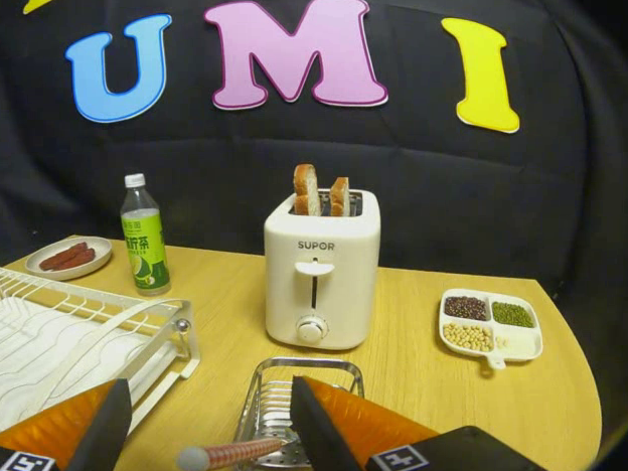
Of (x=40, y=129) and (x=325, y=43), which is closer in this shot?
(x=325, y=43)

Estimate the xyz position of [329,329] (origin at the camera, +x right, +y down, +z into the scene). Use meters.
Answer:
(0.021, 0.113, 0.339)

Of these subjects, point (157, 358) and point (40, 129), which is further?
point (40, 129)

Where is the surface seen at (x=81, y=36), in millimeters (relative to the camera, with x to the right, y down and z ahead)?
(-524, -617, 536)

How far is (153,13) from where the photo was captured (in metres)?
0.522

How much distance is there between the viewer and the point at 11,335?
0.284m

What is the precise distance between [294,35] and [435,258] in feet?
1.924

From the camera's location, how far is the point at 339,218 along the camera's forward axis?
338 mm

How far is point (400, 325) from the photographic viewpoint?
416 mm

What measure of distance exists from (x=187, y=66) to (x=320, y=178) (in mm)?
386

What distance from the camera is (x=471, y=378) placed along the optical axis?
1.018 feet

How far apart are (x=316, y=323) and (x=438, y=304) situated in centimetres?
23.4

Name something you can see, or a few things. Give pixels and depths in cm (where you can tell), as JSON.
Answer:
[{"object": "pale wooden tabletop", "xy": [214, 301], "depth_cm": 45.6}, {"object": "small clear wire-sided basket", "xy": [287, 427]}]

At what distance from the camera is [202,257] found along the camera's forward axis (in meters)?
0.612

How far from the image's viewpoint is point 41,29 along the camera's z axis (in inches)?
20.32

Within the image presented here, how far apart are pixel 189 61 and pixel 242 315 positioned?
1.917 feet

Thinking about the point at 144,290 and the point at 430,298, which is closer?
the point at 144,290

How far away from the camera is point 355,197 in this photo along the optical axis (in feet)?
1.504
